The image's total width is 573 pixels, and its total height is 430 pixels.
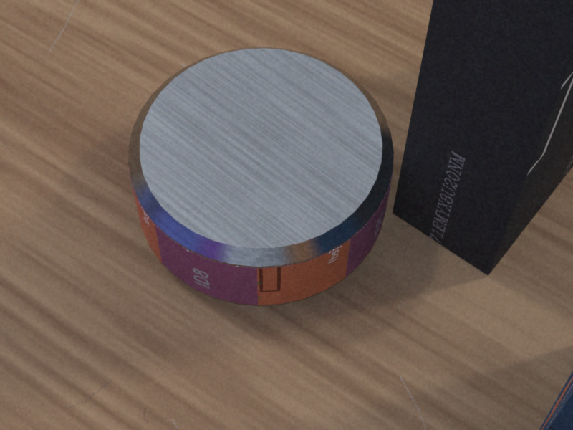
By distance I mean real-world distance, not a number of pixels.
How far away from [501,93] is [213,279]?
10.7cm

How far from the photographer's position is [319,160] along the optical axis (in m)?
0.321

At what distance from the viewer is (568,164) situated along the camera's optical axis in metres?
0.349

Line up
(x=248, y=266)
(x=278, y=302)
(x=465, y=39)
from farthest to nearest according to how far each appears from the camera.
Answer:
(x=278, y=302), (x=248, y=266), (x=465, y=39)

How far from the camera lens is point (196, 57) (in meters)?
0.387

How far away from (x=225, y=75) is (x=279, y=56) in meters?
0.019

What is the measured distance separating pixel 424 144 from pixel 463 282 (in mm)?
55

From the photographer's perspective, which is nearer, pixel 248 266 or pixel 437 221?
pixel 248 266

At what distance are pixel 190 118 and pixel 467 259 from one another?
103mm

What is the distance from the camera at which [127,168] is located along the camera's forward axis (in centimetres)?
36.1

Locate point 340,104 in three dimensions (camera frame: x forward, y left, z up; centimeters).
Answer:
(33.2, -1.8, 3.6)

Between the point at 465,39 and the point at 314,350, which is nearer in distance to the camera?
the point at 465,39

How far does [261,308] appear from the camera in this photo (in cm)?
33.3

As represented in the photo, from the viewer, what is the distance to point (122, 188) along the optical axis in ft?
1.169

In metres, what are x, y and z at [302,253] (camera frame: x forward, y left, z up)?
(0.307, -0.005, -0.011)

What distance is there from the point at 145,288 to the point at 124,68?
0.093 m

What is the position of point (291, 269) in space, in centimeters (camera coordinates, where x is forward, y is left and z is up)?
(31.0, -0.1, -1.6)

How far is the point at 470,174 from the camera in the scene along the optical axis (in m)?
0.305

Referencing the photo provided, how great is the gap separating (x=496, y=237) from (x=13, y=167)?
168 millimetres

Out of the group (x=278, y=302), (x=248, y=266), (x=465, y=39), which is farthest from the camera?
(x=278, y=302)

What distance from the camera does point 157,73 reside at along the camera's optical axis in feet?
1.256

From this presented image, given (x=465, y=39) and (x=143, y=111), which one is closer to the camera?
(x=465, y=39)

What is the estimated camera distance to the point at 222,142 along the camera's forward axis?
324mm
